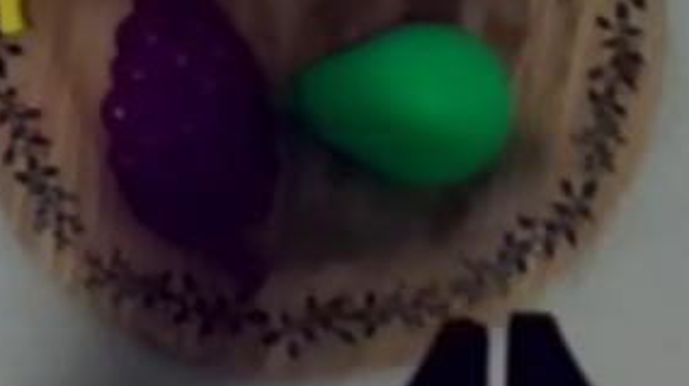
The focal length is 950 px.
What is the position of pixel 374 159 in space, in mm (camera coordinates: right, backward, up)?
(11, -352, 13)

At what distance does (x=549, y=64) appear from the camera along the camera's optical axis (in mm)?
388

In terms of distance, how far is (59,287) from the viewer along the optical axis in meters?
0.378

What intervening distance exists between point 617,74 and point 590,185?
0.049 meters

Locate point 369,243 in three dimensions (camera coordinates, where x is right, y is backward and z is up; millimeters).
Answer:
(10, -382, -20)

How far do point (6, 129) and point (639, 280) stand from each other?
0.277 metres

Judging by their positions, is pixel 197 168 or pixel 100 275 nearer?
pixel 197 168

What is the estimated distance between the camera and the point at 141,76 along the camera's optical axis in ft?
1.118

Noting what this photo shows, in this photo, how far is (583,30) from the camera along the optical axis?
387mm

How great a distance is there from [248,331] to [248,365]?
0.045 ft

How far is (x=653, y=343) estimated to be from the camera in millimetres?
402

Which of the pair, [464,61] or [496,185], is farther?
[496,185]

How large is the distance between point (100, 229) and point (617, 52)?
227 mm

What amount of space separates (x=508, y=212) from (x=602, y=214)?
1.60 inches

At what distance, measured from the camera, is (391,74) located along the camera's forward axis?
1.101 feet

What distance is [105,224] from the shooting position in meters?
0.371

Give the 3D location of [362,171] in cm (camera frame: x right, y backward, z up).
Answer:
(0.8, -38.4, 0.9)

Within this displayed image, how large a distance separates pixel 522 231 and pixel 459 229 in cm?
2.6

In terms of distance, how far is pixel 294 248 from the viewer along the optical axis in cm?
38.0

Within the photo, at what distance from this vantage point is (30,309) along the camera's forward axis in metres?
0.378

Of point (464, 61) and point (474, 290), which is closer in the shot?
point (464, 61)
